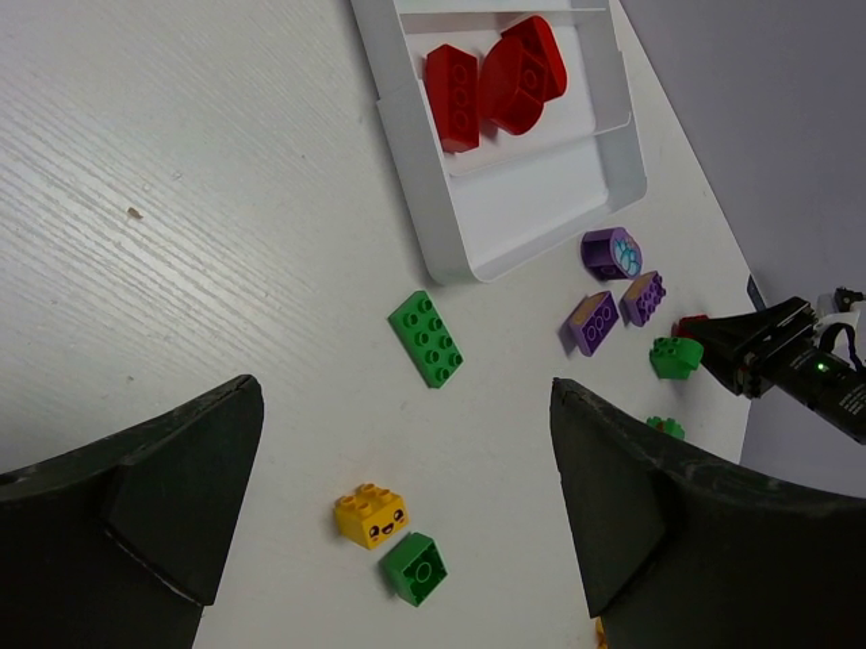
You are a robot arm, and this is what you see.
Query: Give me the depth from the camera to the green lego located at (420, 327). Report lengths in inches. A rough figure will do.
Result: 14 in
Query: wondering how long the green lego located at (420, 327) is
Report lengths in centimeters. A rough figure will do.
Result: 6 cm
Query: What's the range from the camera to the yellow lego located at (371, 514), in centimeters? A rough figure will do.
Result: 31 cm
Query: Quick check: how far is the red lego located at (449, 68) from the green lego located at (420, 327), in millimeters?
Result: 179 mm
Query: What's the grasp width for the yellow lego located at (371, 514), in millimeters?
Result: 41 mm
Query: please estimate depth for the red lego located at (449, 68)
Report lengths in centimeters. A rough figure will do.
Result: 36 cm
